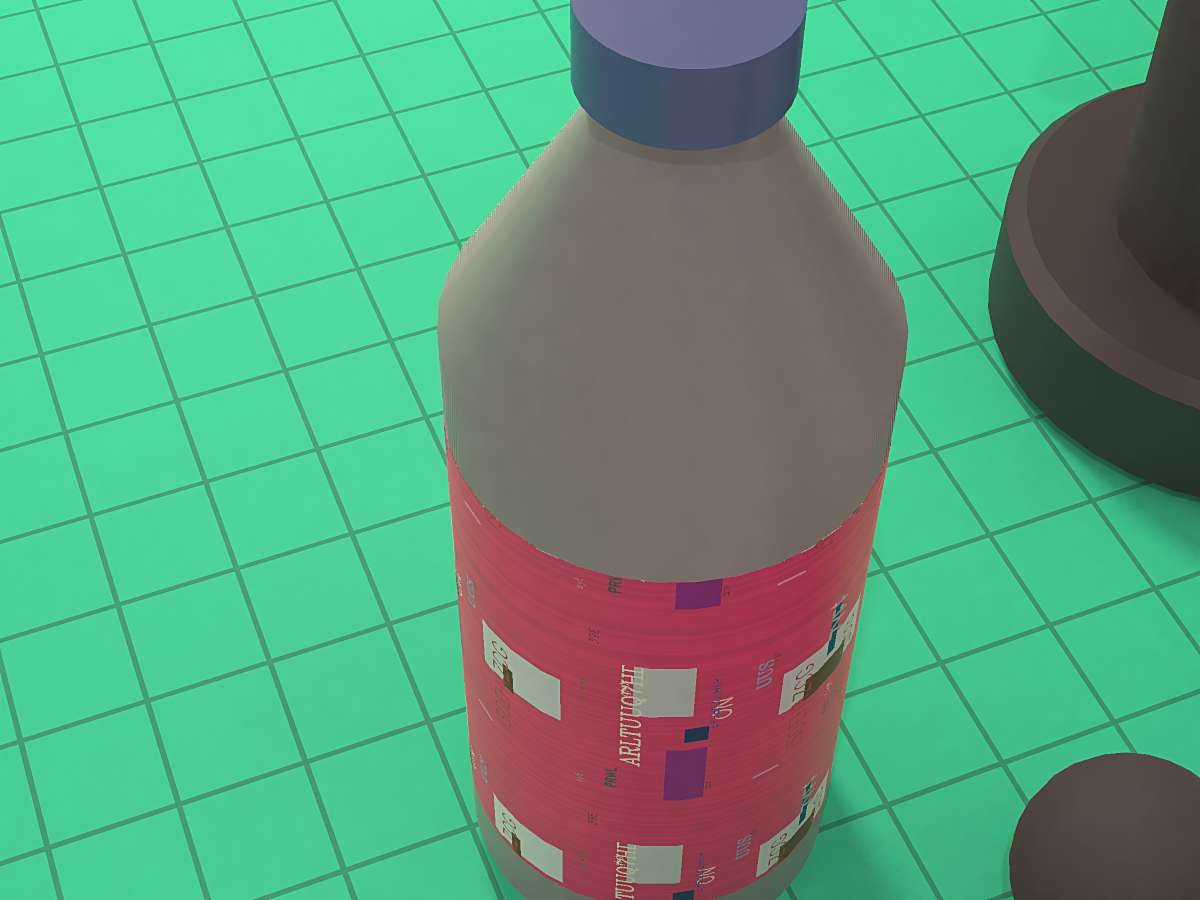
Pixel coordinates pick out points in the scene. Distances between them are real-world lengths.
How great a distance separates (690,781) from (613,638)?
0.043 meters

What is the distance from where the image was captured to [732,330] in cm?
26.8

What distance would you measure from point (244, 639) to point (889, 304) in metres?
0.186

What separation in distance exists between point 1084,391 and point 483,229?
19.5 cm

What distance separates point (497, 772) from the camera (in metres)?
0.358

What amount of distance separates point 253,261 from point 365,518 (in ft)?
0.286

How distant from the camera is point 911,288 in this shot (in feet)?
1.609

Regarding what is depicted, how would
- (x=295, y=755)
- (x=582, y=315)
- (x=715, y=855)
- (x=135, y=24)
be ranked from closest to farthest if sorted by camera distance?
(x=582, y=315) < (x=715, y=855) < (x=295, y=755) < (x=135, y=24)

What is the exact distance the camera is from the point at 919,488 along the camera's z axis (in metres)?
0.450

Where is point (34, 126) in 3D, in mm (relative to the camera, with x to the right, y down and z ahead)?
(-148, -85, 526)

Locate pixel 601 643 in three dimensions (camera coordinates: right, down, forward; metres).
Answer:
(0.000, 0.029, 0.304)

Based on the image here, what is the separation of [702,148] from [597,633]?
0.274ft

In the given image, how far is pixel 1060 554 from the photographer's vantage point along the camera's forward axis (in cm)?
43.8

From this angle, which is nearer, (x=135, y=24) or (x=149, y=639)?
(x=149, y=639)

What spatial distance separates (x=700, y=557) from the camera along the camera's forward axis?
0.285 metres

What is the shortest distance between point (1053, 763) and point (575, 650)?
13.9 cm

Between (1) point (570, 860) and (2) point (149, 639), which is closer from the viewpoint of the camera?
(1) point (570, 860)

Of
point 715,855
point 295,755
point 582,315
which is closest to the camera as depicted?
point 582,315

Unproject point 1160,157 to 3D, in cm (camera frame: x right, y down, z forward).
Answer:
(11.9, -6.2, 42.7)

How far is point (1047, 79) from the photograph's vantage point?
54.2 centimetres

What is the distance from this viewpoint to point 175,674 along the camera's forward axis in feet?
1.366

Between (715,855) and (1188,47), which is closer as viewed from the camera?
(715,855)

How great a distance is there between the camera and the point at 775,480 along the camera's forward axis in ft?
0.908
